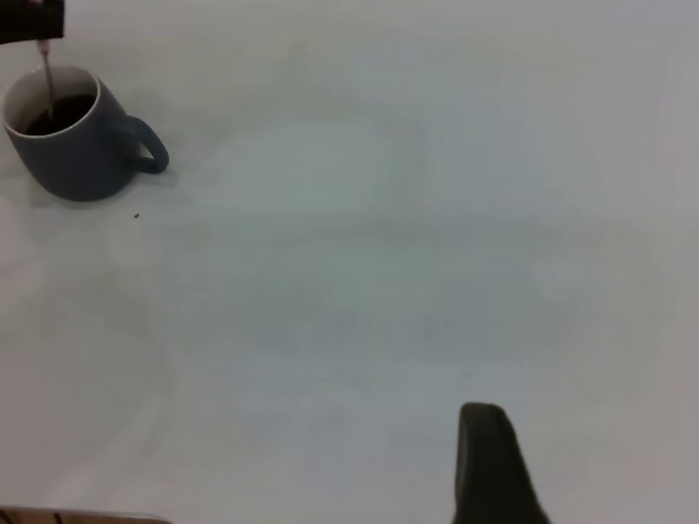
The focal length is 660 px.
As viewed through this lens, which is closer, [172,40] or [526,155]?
[526,155]

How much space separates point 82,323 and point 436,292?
11.17 inches

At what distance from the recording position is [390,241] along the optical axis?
560mm

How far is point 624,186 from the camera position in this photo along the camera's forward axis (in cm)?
57.9

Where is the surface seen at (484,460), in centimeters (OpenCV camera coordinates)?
(2.2, 2.9, 10.2)

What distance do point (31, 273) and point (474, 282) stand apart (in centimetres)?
36.7

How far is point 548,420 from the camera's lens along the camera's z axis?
479 mm

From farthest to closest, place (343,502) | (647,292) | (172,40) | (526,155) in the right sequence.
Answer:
(172,40)
(526,155)
(647,292)
(343,502)

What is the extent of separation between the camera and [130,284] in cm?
54.9

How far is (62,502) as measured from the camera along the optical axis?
1.523ft

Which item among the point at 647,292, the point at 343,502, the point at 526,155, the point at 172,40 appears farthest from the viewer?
the point at 172,40

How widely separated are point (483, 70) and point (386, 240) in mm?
219

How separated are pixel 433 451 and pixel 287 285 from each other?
6.85 inches

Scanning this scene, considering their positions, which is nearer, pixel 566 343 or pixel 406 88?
pixel 566 343

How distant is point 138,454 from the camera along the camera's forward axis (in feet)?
1.570

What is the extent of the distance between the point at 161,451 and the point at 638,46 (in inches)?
22.77

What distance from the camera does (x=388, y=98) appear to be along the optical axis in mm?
640

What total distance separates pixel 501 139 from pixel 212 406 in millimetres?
348

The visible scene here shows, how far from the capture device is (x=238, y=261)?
0.556m

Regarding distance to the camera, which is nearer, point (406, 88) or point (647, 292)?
point (647, 292)

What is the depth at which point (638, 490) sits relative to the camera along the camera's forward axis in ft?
1.487

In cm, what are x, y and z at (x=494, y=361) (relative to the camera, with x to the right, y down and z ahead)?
(11.4, 7.1, 50.3)

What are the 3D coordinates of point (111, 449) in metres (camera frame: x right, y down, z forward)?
(-0.166, 0.131, 0.482)
